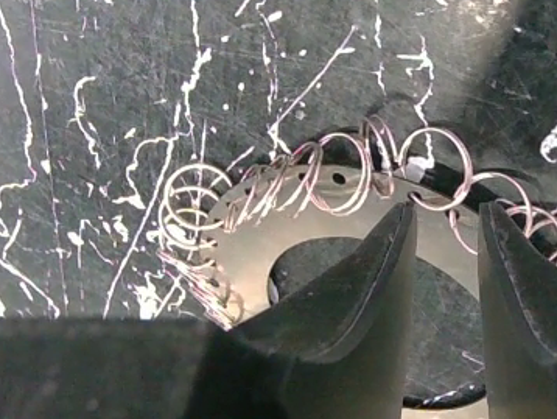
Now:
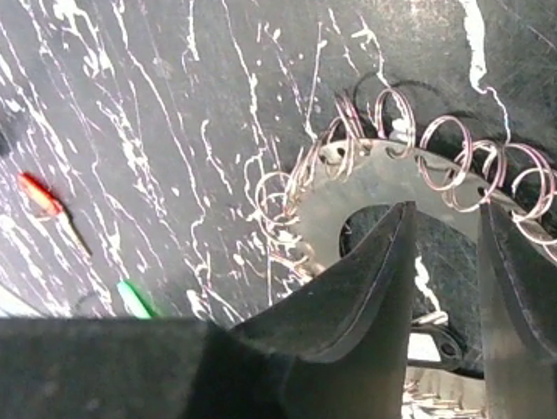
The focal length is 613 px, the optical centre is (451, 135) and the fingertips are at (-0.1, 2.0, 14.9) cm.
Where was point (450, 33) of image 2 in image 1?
[541, 95]
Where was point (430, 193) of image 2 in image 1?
[445, 244]
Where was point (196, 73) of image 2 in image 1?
[98, 18]
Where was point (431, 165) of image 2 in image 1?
[464, 221]
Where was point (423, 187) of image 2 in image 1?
[441, 238]
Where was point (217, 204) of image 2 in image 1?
[64, 173]
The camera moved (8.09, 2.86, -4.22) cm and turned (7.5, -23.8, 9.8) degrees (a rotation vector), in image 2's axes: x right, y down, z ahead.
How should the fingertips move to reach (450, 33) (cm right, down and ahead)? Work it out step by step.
In image 1: (541, 95)
Lens distortion: small
Corrected for the turn = (541, 95) rotated by (-7.5, 23.8, -9.8) degrees = (832, 135)
Disparity in x = 832 − 450 = 382 px
Pixels from centre = 832 − 451 = 381 px
Depth = (focal length × move right − pixels from centre × move ahead) ÷ disparity = (613 × 8.09 − 381 × (-4.22)) ÷ 382 = (4959.17 − (-1607.82)) ÷ 382 = 6566.99 ÷ 382 = 17.2 cm
Right of the camera = (x − centre x) × depth ÷ focal length = (450 − 451) × 17.2 ÷ 613 = 0.0 cm
Down from the camera = (y − centre y) × depth ÷ focal length = (33 − 135) × 17.2 ÷ 613 = -2.9 cm
From the fingertips = (right, down, depth) − fingertips = (0.0, -2.9, 17.2) − (-0.1, 2.0, 14.9) = (0.1, -4.9, 2.3) cm
Between the fingers? no
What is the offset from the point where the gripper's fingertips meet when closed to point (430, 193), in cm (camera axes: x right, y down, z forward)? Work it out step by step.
In image 1: (445, 244)
Lens distortion: small
Corrected for the turn = (445, 244) rotated by (-7.5, 23.8, -9.8) degrees = (748, 321)
Disparity in x = 748 − 430 = 318 px
Pixels from centre = 748 − 451 = 297 px
Depth = (focal length × move right − pixels from centre × move ahead) ÷ disparity = (613 × 8.09 − 297 × (-4.22)) ÷ 318 = (4959.17 − (-1253.34)) ÷ 318 = 6212.51 ÷ 318 = 19.5 cm
Right of the camera = (x − centre x) × depth ÷ focal length = (430 − 451) × 19.5 ÷ 613 = -0.7 cm
Down from the camera = (y − centre y) × depth ÷ focal length = (193 − 135) × 19.5 ÷ 613 = 1.8 cm
From the fingertips = (right, down, depth) − fingertips = (-0.7, 1.8, 19.5) − (-0.1, 2.0, 14.9) = (-0.6, -0.2, 4.6) cm
Between the fingers? no
